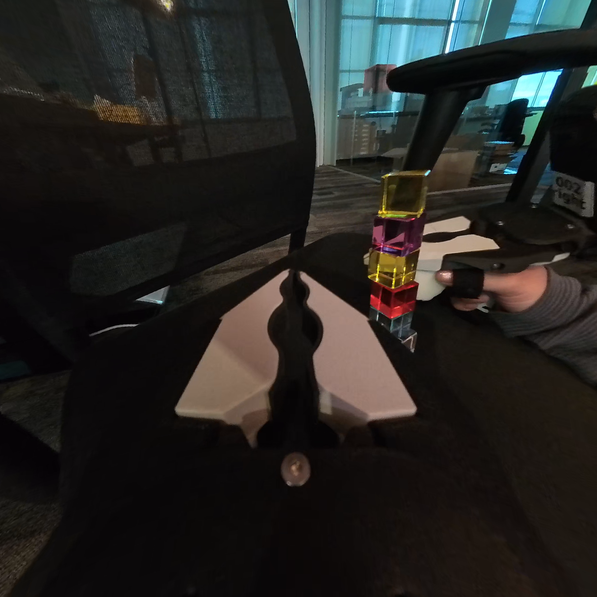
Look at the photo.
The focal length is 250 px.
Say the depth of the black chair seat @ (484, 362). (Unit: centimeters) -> roughly 23.5 cm
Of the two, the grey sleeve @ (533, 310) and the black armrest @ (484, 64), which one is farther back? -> the black armrest
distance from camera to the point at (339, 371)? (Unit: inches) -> roughly 3.0 in
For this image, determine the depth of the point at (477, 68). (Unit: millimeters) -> roughly 286 mm
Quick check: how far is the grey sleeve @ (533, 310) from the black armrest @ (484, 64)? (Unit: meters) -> roughly 0.277 m
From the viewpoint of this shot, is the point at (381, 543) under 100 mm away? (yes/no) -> yes
